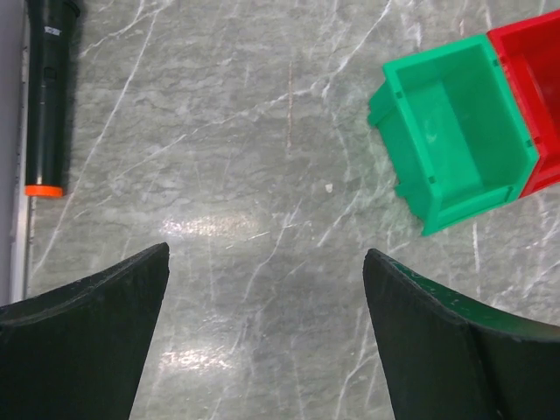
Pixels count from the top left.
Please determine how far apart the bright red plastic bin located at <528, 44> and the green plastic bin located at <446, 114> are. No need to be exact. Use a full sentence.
A string stretched from the bright red plastic bin located at <528, 44> to the green plastic bin located at <446, 114> would measure 12 centimeters.
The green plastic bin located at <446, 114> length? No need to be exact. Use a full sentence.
The physical length of the green plastic bin located at <446, 114> comes to roughly 19 centimeters.
